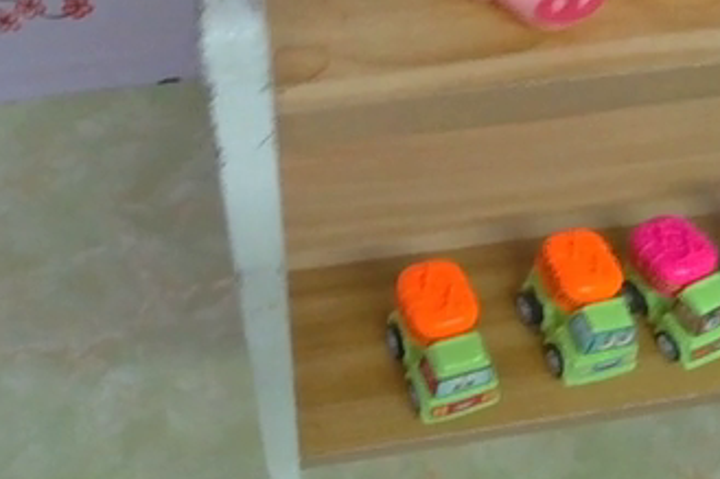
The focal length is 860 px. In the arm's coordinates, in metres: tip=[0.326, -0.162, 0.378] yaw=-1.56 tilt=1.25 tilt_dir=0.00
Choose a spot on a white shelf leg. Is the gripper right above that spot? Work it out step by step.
White shelf leg: pixel (235, 53)
Where the gripper would land: below the image
Offset right in the image ≈ -0.014 m
Offset up in the image ≈ 0.075 m
Image right, in the arm's axes = (cos(yaw), sin(yaw)) = (cos(-1.56), sin(-1.56)) = (0.011, -1.000)
Image up, in the arm's axes = (-sin(yaw), cos(yaw)) = (1.000, 0.011)
Move = offset right * image right + offset up * image up = -0.014 * (0.011, -1.000) + 0.075 * (1.000, 0.011) = (0.075, 0.015) m
Goal = tip + move = (0.326, -0.162) + (0.075, 0.015) = (0.401, -0.147) m
Length of the move = sqrt(0.075^2 + 0.015^2) = 0.076 m
Lined up (within 0.02 m)? 0.076 >= 0.02, so no
